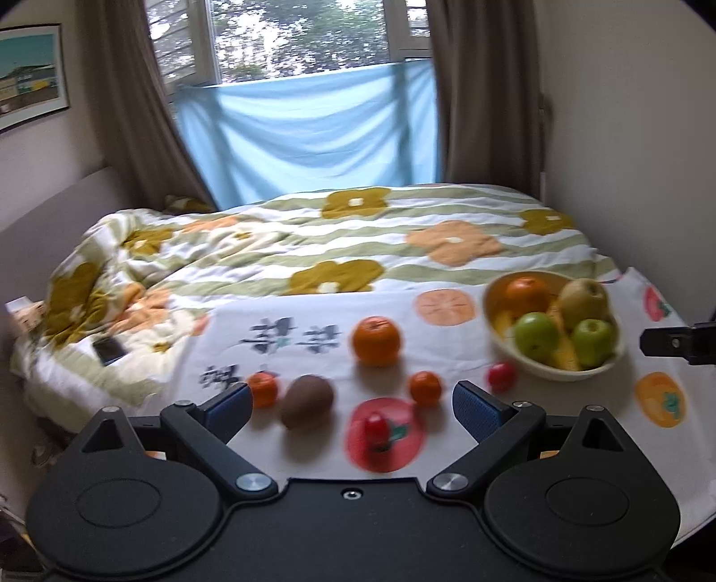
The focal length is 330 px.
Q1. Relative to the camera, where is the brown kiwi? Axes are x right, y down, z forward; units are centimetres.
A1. (-4.3, 8.4, 30.4)

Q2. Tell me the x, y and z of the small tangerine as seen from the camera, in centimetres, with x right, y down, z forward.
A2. (-9.2, 8.0, 32.8)

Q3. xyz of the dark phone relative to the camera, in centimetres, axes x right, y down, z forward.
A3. (-66.8, 10.6, 73.1)

